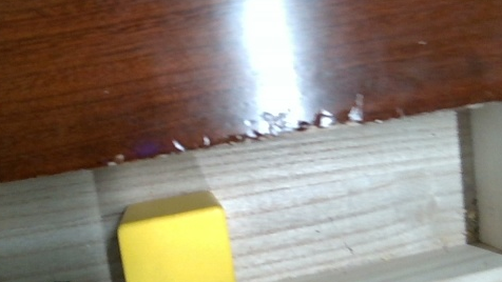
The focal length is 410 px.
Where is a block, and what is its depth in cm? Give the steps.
Location: (173, 239)
Opposite edges: (124, 268), (229, 248)
Size in pixels = √((229 − 124)² + (268 − 248)²) = 107 px
Actual size ≈ 4.8 cm
Depth = focal length × actual size / size in pixels = 410 × 4.8 / 107 = 18.4 cm
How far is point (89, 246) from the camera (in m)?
0.225
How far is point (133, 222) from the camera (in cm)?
18.5
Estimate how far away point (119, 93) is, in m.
0.140
